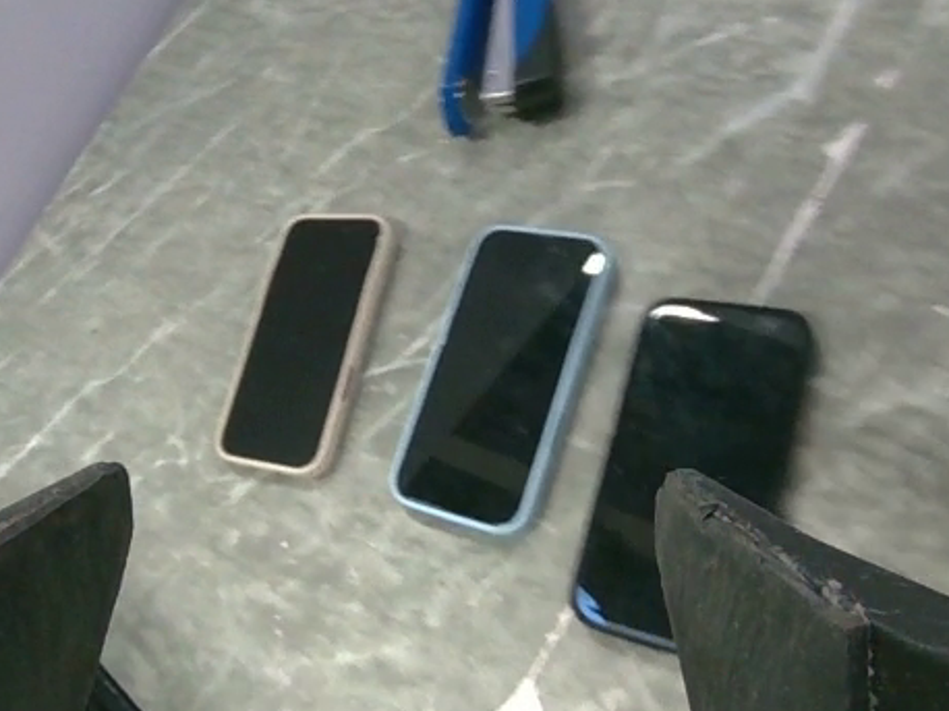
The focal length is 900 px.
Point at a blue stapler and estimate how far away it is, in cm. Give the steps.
Pixel: (500, 71)
Endpoints: (456, 17), (553, 12)
Apparent size = √((553 − 456)² + (17 − 12)²) = 97 px
Physical size ≈ 5.4 cm
Depth = focal length × physical size / apparent size = 900 × 5.4 / 97 = 50.1 cm
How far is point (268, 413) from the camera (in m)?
0.49
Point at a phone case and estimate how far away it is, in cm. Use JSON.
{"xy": [415, 506], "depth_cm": 43.3}
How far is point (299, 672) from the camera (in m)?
0.44
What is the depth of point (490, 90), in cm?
48.3
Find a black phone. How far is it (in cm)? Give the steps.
Pixel: (713, 396)
Endpoints: (610, 448), (780, 494)
Apparent size = √((780 − 610)² + (494 − 448)²) = 176 px
Physical size ≈ 7.2 cm
Depth = focal length × physical size / apparent size = 900 × 7.2 / 176 = 36.8 cm
